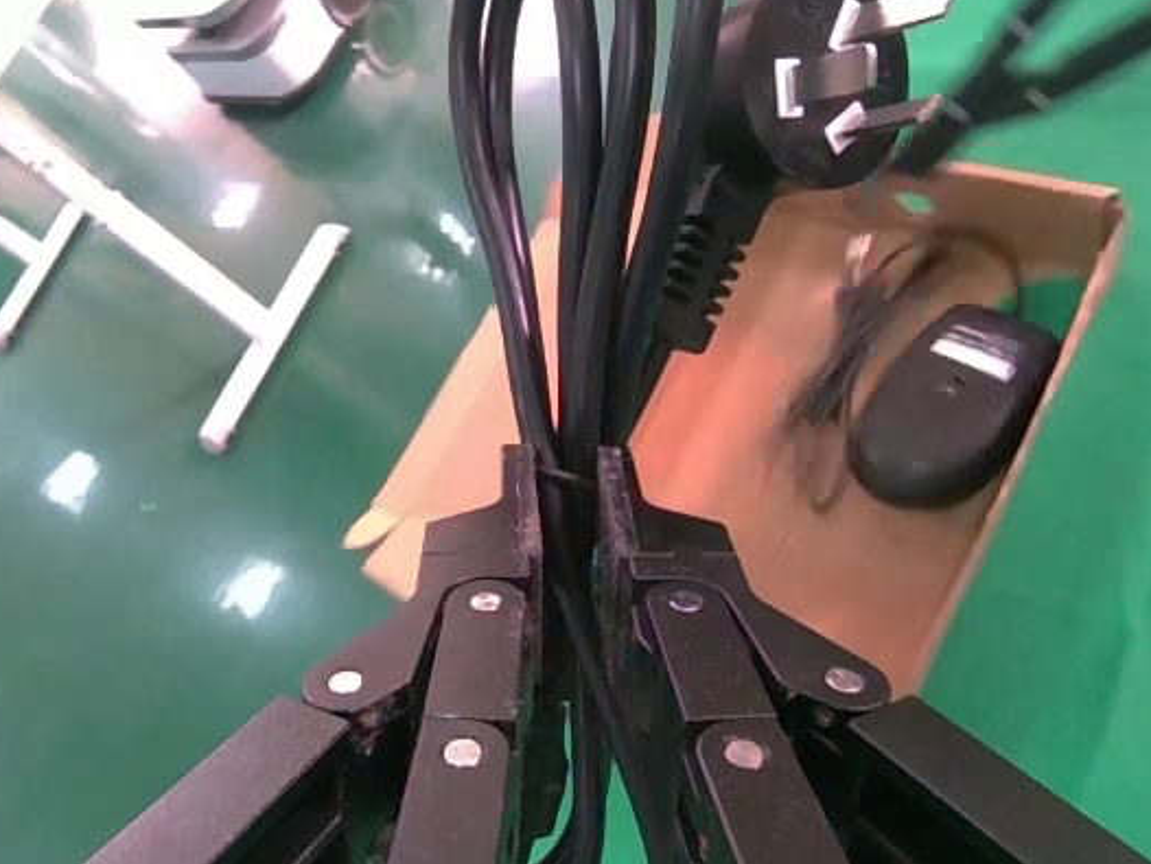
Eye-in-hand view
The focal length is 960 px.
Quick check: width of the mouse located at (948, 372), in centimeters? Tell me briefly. The true width of the mouse located at (948, 372) is 6.4 centimeters.
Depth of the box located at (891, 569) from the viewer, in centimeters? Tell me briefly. The range from the camera to the box located at (891, 569) is 40.3 centimeters.
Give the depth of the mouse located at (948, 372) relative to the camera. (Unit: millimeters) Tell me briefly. From the lens, the mouse located at (948, 372) is about 405 millimeters away.
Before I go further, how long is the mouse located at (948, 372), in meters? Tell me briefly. End to end, the mouse located at (948, 372) spans about 0.093 meters.
